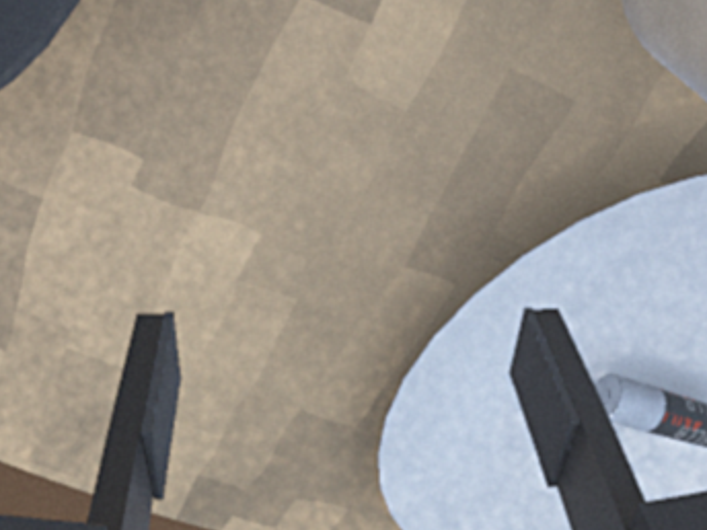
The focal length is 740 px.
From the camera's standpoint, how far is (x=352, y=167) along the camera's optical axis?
0.731 feet

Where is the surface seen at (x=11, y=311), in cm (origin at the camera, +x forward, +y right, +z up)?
(24.8, -12.2, -1.9)

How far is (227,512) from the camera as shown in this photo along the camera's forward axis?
1.045 ft

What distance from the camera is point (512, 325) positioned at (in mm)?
248

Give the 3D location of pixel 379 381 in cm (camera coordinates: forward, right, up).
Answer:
(27.5, 1.0, -4.3)

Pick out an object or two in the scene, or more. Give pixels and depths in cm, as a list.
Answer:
- battery (662, 411): 27.0 cm
- plate (662, 317): 26.4 cm

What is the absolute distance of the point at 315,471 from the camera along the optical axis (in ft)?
0.997

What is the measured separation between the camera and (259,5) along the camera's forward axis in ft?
0.629

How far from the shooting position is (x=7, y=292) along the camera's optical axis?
243 mm

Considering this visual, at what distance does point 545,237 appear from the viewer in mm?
243

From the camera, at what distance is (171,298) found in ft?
0.812
